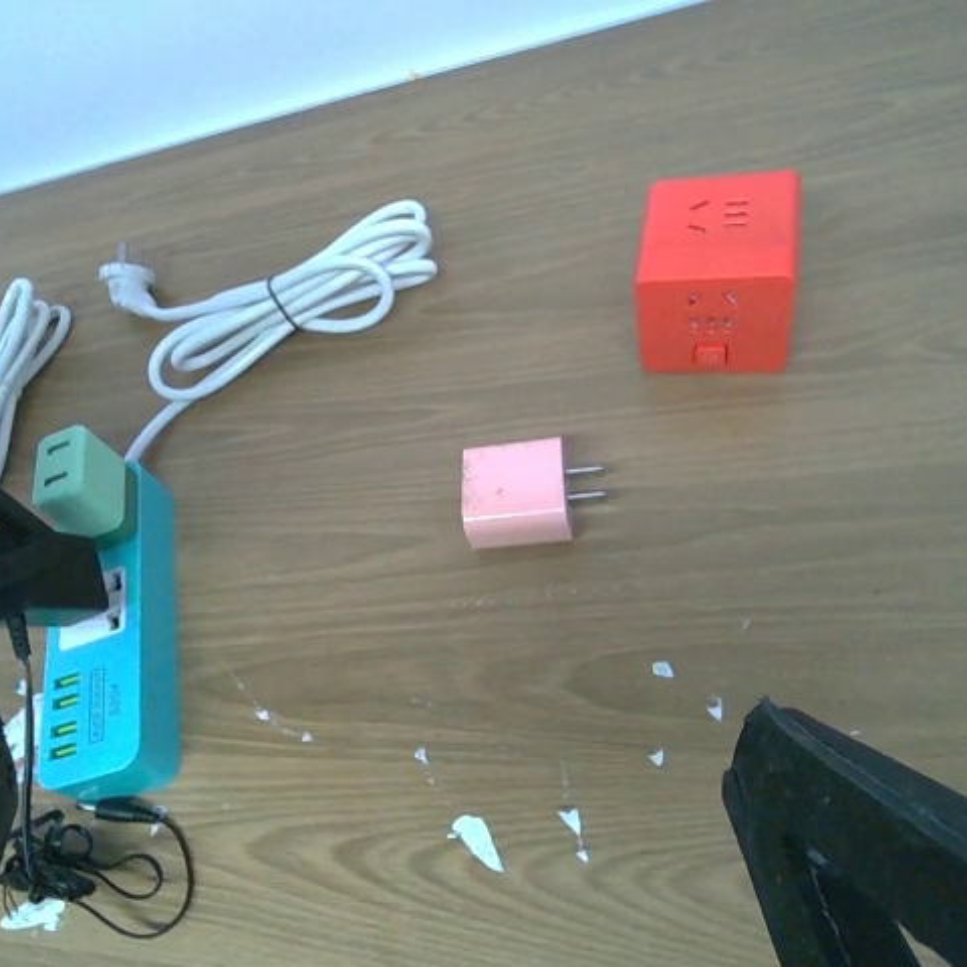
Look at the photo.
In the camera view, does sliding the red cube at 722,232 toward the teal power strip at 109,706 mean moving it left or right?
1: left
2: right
1
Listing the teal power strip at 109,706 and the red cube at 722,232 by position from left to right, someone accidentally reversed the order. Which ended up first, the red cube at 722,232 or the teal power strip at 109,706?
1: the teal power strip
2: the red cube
2
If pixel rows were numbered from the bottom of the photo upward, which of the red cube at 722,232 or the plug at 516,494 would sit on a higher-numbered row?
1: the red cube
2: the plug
1
